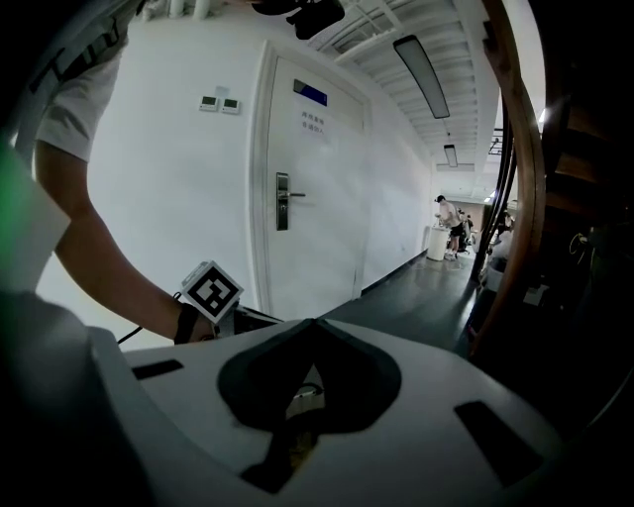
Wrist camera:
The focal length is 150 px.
**Question:** which is deeper point (285, 242) or point (257, 224)
**Answer:** point (285, 242)

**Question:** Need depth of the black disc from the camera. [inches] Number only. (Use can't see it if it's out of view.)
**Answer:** can't see it

**Question:** the depth at the white door? [inches] Number only. (Use can't see it if it's out of view.)
**Answer:** 41.0

**Question:** Camera-to-point (215, 167) range? [inches] Number only.
**Answer:** 22.7

